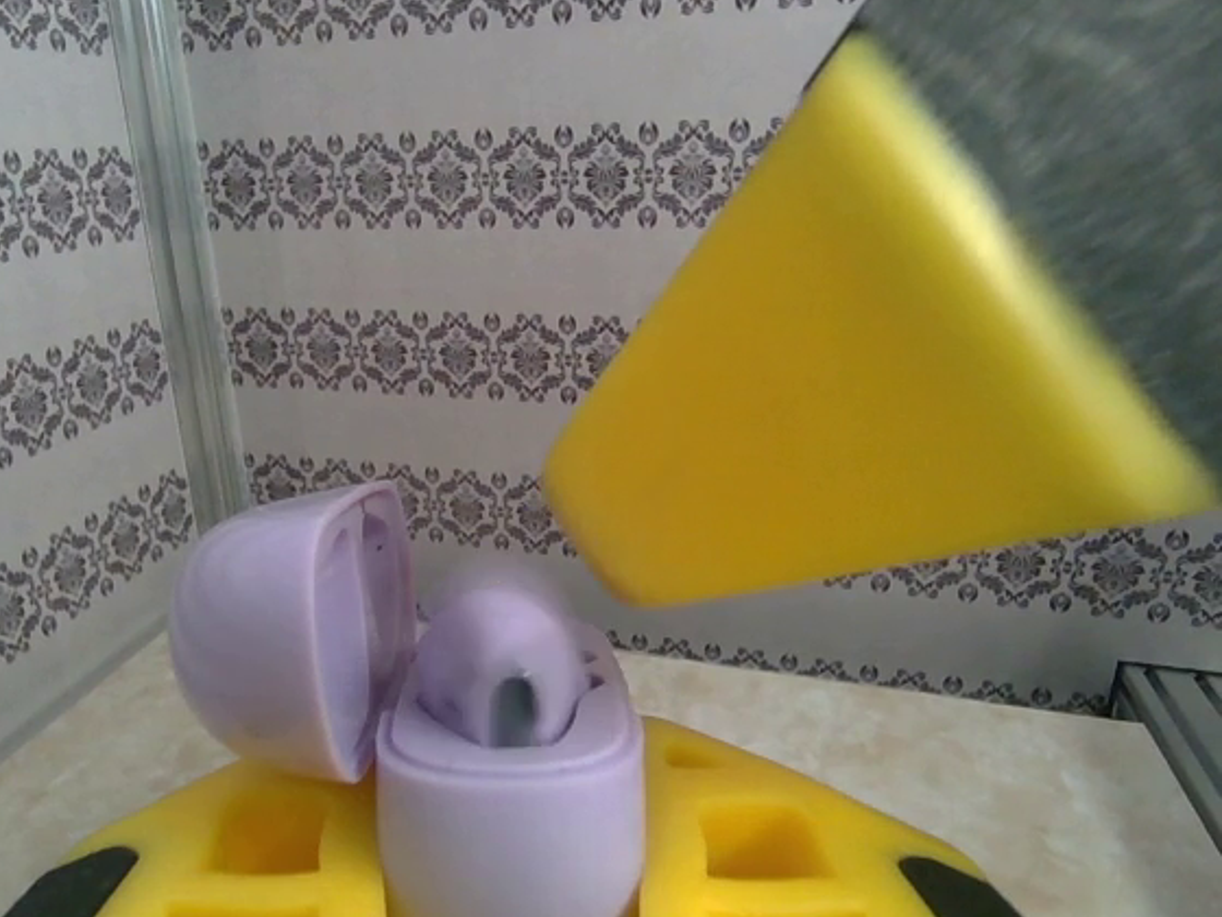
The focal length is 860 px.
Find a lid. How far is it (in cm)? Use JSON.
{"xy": [293, 616], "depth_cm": 6.2}
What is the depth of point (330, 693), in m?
0.064
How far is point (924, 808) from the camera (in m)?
0.483
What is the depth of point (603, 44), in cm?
56.8
